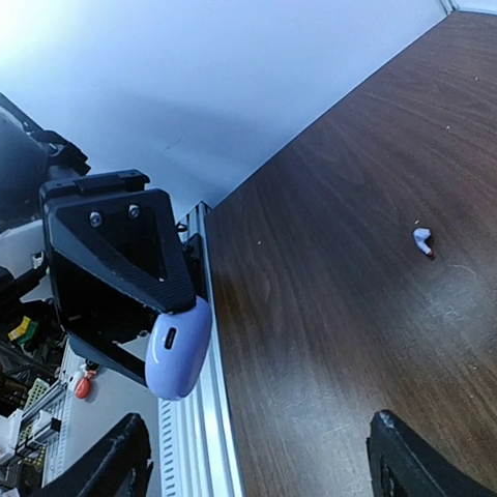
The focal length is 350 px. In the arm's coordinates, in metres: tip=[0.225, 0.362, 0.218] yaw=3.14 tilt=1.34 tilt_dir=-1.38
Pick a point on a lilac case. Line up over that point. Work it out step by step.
Lilac case: at (178, 346)
Going straight down, the gripper lands at: (434, 480)
Error right in the picture ≈ -0.030 m
Error up in the picture ≈ 0.039 m
Picture right, in the arm's axes = (cos(yaw), sin(yaw)) = (cos(3.14), sin(3.14)) = (-1.000, 0.002)
Picture up, in the arm's axes = (-sin(yaw), cos(yaw)) = (-0.002, -1.000)
Move = error right × picture right + error up × picture up = -0.030 × (-1.000, 0.002) + 0.039 × (-0.002, -1.000) = (0.030, -0.039) m
New position = tip + move = (0.225, 0.362) + (0.030, -0.039) = (0.255, 0.323) m
Length of the move = √(0.030² + (-0.039)²) = 0.049 m
Already lined up (within 0.02 m)? 0.049 ≥ 0.02, so no
